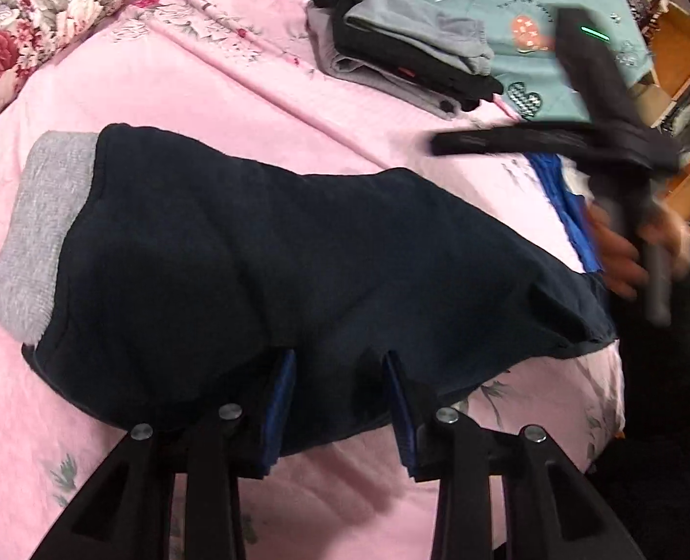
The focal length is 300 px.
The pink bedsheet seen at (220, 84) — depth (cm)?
Approximately 21.4 centimeters.
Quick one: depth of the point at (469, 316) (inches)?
Approximately 6.8 inches.
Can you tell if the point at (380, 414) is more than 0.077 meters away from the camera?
Yes.
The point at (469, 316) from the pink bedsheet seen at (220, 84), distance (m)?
Approximately 0.278 meters.
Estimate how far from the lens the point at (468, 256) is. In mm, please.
Approximately 187 millimeters.
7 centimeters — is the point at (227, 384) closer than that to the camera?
No.
